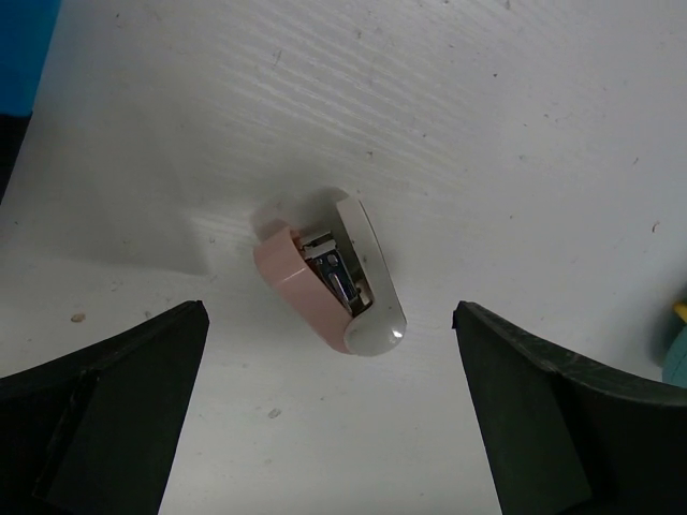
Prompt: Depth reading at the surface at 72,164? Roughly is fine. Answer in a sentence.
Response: Along the camera's viewing axis, the surface at 72,164 is 13 cm out.

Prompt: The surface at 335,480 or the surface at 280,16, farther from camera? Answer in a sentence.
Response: Between the surface at 335,480 and the surface at 280,16, the one lying at greater depth is the surface at 335,480.

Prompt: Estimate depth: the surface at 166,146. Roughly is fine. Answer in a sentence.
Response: The surface at 166,146 has a depth from the camera of 13 cm.

